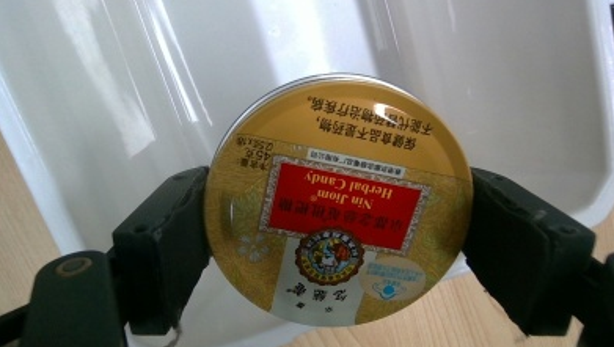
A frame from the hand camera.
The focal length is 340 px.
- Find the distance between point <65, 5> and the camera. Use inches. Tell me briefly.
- The camera is separated from point <65, 5> by 7.7 in.
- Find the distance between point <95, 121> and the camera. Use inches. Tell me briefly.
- The camera is separated from point <95, 121> by 8.2 in.
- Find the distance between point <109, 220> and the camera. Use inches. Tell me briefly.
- The camera is separated from point <109, 220> by 8.7 in.
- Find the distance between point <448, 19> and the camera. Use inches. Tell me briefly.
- The camera is separated from point <448, 19> by 8.8 in.
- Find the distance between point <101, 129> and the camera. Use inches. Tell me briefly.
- The camera is separated from point <101, 129> by 8.3 in.
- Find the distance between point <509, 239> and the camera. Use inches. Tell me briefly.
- The camera is separated from point <509, 239> by 2.8 in.
